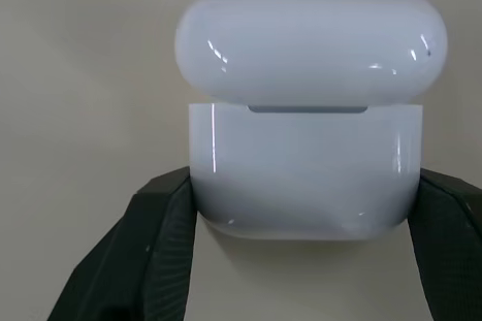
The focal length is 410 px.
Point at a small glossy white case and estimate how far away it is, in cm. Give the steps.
Location: (309, 154)
Opposite edges: (190, 116), (421, 116)
Size in pixels = 421 − 190 = 231 px
Physical size ≈ 4.7 cm
Distance = focal length × physical size / size in pixels = 410 × 4.7 / 231 = 8.3 cm
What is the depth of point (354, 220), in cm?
8.4
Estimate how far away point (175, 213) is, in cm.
7.7
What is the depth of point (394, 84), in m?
0.075
